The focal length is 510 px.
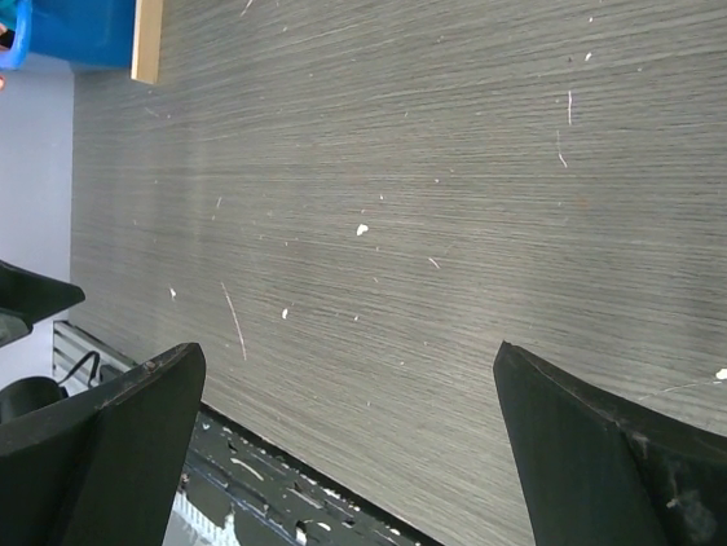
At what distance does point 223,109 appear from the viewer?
0.475 meters

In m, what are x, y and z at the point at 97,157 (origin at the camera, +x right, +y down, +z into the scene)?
(-0.357, -0.155, 0.678)

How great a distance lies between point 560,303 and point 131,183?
0.530 m

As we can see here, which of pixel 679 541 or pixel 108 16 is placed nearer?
pixel 679 541

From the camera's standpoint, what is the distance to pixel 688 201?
9.00 inches

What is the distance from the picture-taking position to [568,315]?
0.264 meters

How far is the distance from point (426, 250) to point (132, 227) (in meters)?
0.431

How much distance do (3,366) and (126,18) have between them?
55.7 centimetres

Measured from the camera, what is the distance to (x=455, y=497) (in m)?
0.310

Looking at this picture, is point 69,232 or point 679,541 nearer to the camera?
point 679,541

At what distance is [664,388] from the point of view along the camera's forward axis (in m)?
0.235

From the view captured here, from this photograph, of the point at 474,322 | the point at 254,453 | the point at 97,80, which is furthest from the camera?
the point at 97,80

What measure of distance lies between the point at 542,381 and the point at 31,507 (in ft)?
0.323

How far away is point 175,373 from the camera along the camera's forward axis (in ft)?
0.414

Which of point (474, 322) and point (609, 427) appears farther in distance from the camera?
point (474, 322)

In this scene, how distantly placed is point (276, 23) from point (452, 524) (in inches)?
15.71

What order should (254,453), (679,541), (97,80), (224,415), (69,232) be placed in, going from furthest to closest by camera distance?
(69,232)
(97,80)
(224,415)
(254,453)
(679,541)

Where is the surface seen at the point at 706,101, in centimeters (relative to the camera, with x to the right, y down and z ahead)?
(15.0, -7.5, 22.5)

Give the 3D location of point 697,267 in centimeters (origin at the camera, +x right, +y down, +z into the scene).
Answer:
(14.8, -0.2, 22.6)

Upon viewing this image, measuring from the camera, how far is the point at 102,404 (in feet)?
0.310

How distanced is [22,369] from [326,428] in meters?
0.651

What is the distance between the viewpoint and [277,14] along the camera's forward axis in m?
0.420

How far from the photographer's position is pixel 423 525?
326mm
